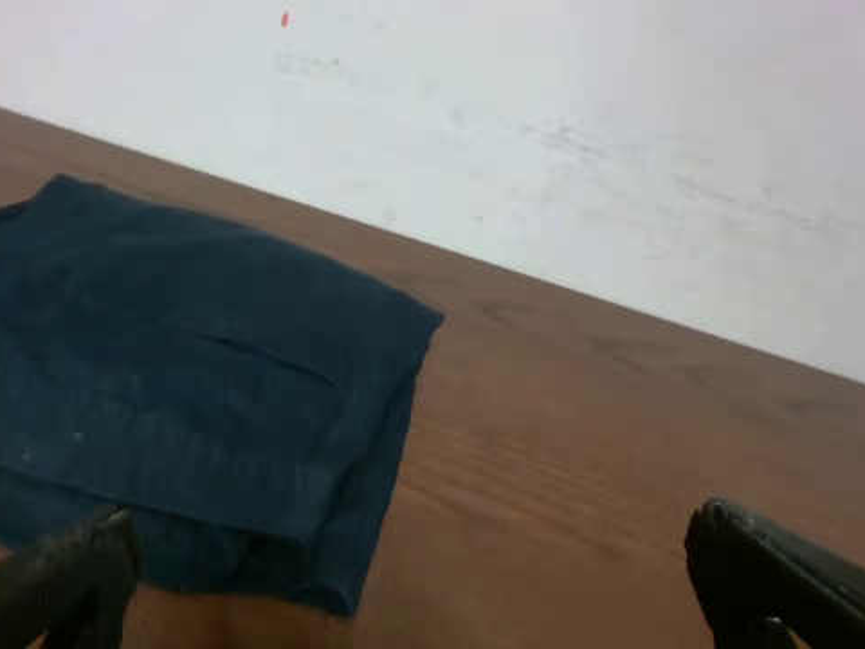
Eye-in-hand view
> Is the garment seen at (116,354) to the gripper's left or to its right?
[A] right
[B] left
[B] left
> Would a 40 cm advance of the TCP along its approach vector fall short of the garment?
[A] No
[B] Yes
[A] No
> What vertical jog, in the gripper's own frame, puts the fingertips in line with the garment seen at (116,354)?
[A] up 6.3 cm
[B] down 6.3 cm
[B] down 6.3 cm
